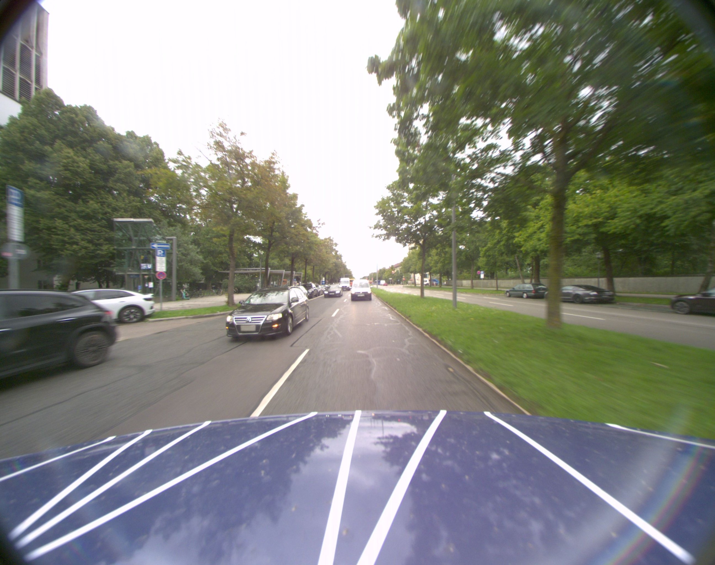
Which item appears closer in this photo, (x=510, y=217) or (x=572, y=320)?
(x=510, y=217)

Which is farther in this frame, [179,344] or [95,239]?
[95,239]

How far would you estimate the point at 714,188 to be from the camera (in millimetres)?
11323

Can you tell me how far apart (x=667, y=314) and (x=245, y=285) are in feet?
132

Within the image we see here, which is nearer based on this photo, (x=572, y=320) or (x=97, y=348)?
(x=97, y=348)

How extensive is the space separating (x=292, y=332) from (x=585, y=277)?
41.8 metres

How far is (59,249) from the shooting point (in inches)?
902

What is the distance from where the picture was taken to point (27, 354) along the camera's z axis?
4147mm

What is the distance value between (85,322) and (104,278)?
42315 millimetres

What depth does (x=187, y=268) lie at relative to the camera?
2589 cm

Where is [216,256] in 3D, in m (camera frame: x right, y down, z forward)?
(-22.90, -4.55, 40.48)

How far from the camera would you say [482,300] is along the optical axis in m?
21.1

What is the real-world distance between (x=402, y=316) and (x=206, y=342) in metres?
7.33

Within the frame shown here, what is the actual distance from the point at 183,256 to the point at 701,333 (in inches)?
1417

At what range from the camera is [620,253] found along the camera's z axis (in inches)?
1129

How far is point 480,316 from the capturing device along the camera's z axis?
31.7ft

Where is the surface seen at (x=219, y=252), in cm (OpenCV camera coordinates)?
(-2229, -525, 4030)

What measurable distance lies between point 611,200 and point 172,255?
112 feet

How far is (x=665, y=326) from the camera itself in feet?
29.6

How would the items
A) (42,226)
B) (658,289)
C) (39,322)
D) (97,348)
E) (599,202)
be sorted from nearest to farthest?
1. (39,322)
2. (97,348)
3. (599,202)
4. (42,226)
5. (658,289)

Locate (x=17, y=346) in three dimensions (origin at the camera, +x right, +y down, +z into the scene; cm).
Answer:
(-547, 98, 402)

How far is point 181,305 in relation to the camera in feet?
63.8

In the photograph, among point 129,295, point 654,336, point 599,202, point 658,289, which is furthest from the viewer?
point 658,289
